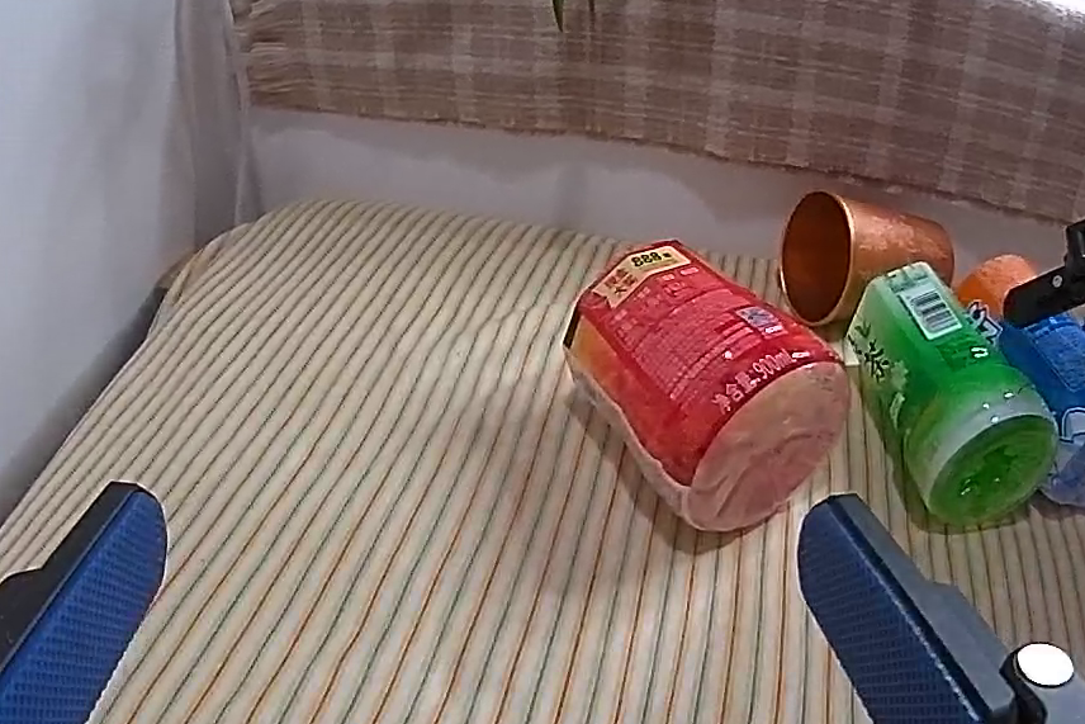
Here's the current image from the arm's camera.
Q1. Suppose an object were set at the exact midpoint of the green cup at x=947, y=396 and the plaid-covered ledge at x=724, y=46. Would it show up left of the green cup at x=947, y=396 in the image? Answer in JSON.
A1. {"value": "yes"}

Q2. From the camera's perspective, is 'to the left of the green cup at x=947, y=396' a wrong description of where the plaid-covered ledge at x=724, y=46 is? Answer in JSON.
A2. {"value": "no"}

